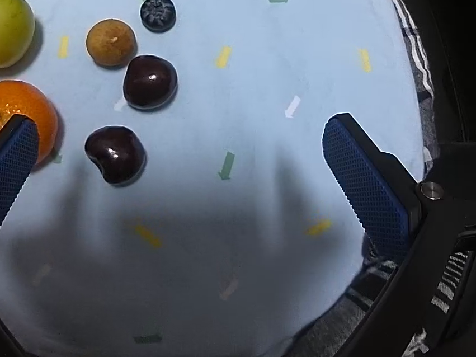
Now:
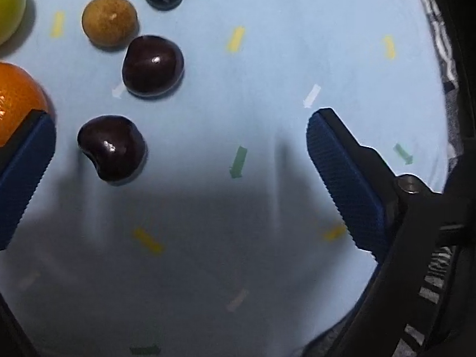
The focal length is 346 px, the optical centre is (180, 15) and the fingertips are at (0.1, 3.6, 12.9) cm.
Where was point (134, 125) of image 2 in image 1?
[134, 134]
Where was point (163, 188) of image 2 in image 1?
[160, 189]
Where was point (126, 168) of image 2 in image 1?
[128, 172]
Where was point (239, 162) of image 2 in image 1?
[227, 166]
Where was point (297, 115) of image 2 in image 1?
[279, 123]
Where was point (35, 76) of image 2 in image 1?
[46, 93]
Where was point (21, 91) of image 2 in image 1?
[35, 106]
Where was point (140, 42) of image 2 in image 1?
[138, 62]
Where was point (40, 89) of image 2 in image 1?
[51, 104]
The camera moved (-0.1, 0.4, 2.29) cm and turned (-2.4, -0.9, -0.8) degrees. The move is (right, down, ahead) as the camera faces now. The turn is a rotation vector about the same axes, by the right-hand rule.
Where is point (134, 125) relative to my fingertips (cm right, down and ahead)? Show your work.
In image 1: (134, 134)
Lens distortion: small
With the camera's turn undone = (134, 134) rotated by (2.4, 0.9, 0.8) degrees = (139, 117)
Parallax in y = 117 - 125 = -8 px, too small to triangulate
Depth ≈ 14.8 cm
Right of the camera ≈ -2.0 cm
Down from the camera ≈ 4.9 cm
Offset = (right, down, depth) - fingertips = (-2.0, 4.9, 14.8) - (0.1, 3.6, 12.9) = (-2.1, 1.3, 1.9) cm
Would the fingertips close on that exact spot? maybe
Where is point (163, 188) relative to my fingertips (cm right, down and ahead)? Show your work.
In image 1: (160, 189)
Lens distortion: too large to triangulate
Depth ≈ 14.6 cm
Right of the camera ≈ -0.8 cm
Down from the camera ≈ 8.0 cm
Offset = (right, down, depth) - fingertips = (-0.8, 8.0, 14.6) - (0.1, 3.6, 12.9) = (-0.9, 4.4, 1.7) cm
Would the fingertips close on that exact spot? no
